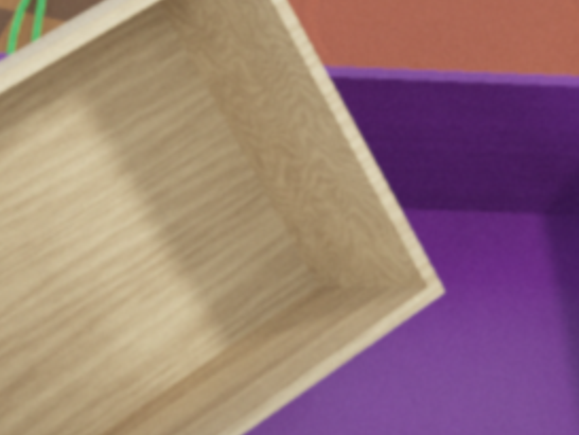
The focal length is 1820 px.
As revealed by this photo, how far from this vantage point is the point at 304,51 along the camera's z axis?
57.1cm

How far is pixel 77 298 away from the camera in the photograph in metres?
0.627

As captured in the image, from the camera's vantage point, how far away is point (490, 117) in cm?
75.7

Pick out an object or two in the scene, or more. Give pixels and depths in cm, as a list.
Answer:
- bin (104, 255): 63.1 cm

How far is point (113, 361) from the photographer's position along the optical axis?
2.071 ft

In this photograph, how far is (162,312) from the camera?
0.639 metres

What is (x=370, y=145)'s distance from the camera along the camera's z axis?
0.765m

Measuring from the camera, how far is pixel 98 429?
62.8 cm
